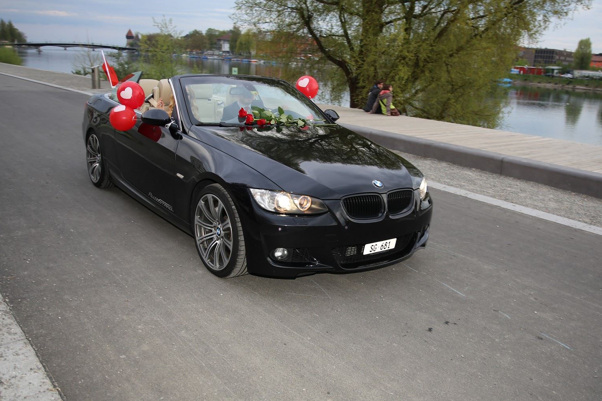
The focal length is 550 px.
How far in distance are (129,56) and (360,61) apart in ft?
49.0

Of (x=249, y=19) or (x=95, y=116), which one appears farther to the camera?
(x=249, y=19)

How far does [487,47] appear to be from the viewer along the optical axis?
21.4 meters

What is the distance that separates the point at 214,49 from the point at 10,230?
1351 inches

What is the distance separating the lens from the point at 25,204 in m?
6.13

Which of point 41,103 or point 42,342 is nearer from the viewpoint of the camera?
point 42,342

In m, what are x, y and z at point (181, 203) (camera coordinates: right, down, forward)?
(-1.03, 0.03, 4.84)

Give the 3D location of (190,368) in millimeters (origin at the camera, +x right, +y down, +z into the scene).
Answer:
(-632, 961, 3166)

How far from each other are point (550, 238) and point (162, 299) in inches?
167

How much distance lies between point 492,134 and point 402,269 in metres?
9.94

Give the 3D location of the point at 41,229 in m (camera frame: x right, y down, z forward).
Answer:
(-2.47, 0.28, 5.34)

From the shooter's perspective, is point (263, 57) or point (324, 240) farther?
point (263, 57)

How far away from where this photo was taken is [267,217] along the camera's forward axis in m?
3.97

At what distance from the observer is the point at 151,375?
121 inches

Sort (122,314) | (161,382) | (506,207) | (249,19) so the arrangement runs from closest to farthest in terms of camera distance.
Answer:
1. (161,382)
2. (122,314)
3. (506,207)
4. (249,19)

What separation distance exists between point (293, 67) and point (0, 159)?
19.1 meters

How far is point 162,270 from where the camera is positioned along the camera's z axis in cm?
456

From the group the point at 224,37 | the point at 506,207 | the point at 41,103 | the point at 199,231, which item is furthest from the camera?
the point at 224,37

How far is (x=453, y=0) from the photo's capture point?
2085 centimetres

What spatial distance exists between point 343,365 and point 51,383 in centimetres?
161

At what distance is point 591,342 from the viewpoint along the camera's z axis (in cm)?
374

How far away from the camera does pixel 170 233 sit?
5.49 meters

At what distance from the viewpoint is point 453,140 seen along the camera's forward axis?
12.2 metres
